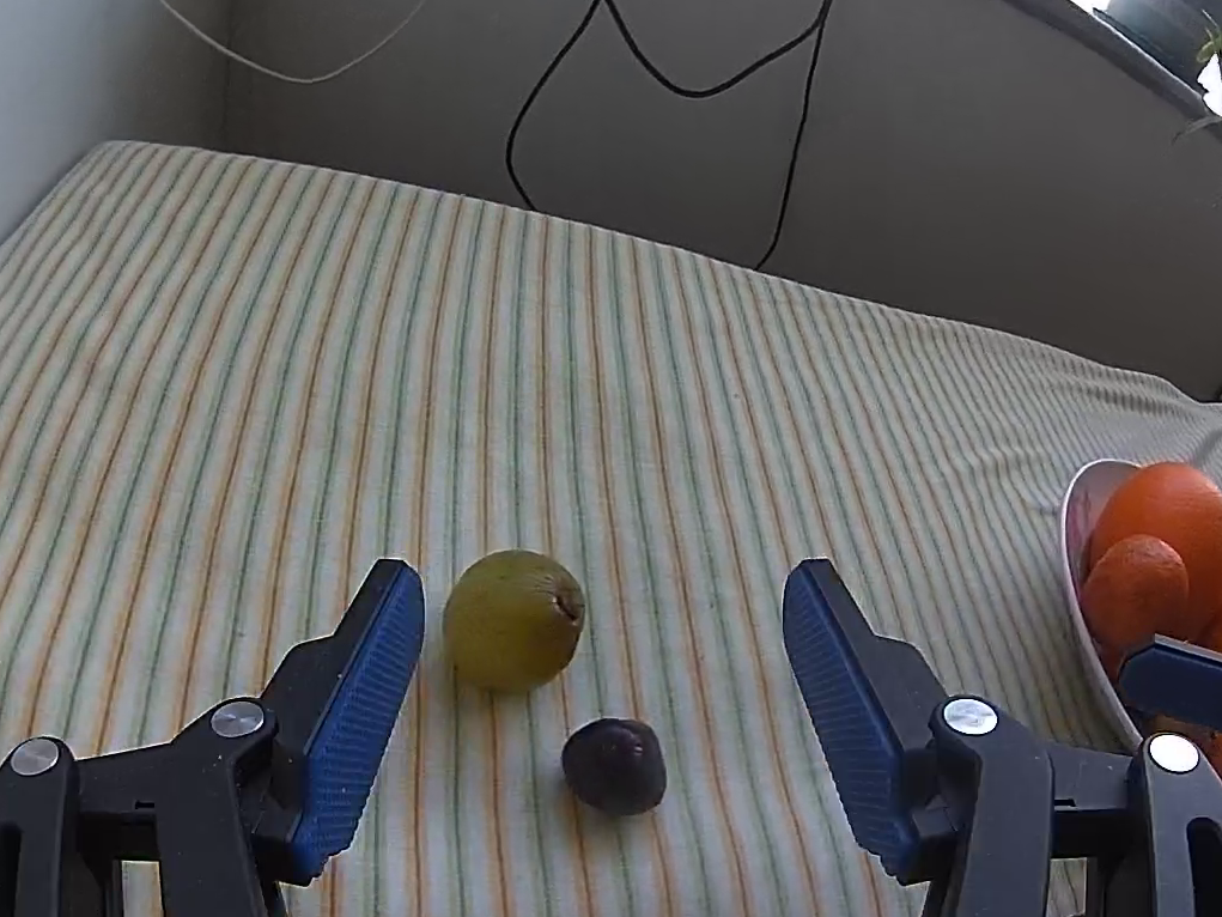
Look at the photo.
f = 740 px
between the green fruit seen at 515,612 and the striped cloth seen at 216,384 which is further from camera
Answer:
the striped cloth
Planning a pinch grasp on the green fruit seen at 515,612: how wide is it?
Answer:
around 3.1 cm
